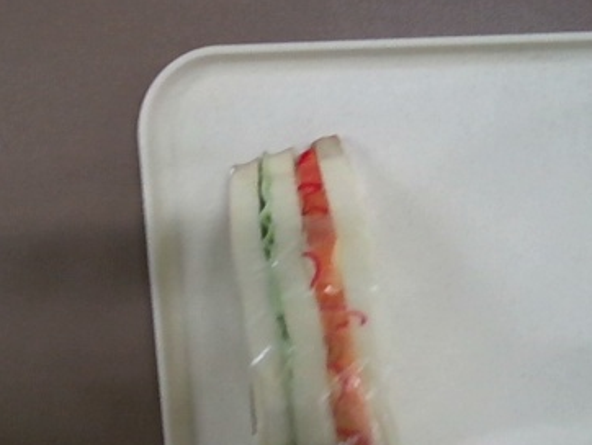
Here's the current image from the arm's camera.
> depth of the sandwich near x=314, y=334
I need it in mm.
Around 215 millimeters
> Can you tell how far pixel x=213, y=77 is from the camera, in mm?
Around 268 millimeters
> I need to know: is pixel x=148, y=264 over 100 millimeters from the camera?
Yep
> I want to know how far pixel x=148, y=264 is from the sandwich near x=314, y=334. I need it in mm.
Around 99 millimeters
